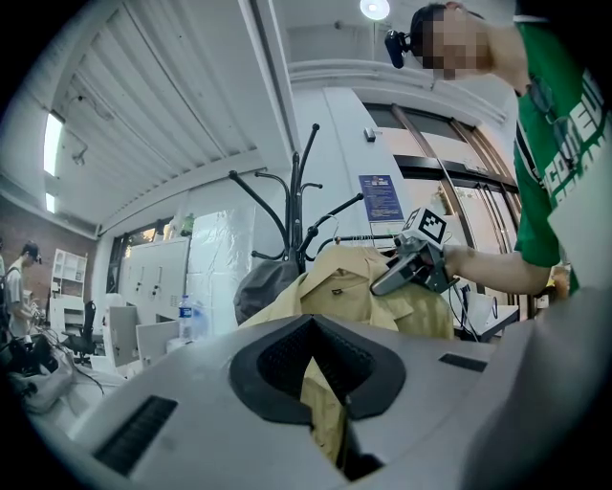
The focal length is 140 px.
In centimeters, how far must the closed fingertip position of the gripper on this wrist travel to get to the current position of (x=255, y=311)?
20.3

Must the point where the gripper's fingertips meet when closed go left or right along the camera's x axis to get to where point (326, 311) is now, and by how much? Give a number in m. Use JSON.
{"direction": "right", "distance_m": 0.023}

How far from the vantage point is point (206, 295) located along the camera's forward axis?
1.950 ft

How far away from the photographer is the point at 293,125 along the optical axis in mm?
1126

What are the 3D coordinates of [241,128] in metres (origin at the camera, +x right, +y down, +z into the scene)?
(-0.644, -1.098, 1.068)

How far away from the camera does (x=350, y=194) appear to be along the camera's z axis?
116.7cm

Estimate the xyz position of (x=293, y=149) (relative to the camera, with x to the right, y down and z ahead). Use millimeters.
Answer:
(-184, -1042, 1405)

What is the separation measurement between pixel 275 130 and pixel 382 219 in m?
1.075

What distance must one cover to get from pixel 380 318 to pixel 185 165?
2281 millimetres

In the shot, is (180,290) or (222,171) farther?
(222,171)

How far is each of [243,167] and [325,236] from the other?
116.7 cm

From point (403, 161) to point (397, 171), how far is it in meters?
0.630

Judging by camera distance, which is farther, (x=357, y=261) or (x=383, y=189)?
(x=383, y=189)

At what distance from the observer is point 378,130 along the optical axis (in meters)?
1.380

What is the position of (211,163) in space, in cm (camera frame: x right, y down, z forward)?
(-117.4, -98.4, 140.0)

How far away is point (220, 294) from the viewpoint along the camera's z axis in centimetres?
58.3

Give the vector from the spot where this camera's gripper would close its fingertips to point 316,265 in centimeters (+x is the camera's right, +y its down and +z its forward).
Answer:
(0.5, -1.6, 15.8)

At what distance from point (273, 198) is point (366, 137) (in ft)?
4.070

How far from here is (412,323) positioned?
227 mm

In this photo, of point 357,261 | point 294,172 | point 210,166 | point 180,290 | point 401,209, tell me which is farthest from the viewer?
point 210,166

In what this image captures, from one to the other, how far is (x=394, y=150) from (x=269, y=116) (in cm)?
184.3

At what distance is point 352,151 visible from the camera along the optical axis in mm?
1311

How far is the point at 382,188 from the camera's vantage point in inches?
44.91

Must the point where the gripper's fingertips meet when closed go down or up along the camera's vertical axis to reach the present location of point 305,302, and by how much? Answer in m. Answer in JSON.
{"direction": "down", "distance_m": 0.056}

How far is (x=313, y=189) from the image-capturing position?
123.4cm

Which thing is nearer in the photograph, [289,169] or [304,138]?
[289,169]

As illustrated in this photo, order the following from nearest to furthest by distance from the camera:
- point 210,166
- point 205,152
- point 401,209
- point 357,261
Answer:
point 357,261
point 401,209
point 205,152
point 210,166
